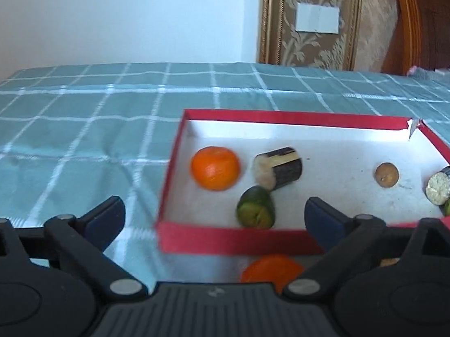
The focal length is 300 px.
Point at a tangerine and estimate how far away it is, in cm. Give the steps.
Pixel: (214, 168)
Edge pixels: (189, 168), (240, 168)
Size in the image = 240 - 189 = 51 px
Physical size ≈ 4.5 cm
Depth = focal length · physical size / size in the image = 300 · 4.5 / 51 = 26.5 cm
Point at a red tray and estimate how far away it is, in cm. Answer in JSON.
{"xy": [236, 239], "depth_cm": 19.2}
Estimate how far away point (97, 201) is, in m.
0.251
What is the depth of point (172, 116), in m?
0.413
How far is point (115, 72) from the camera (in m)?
0.585
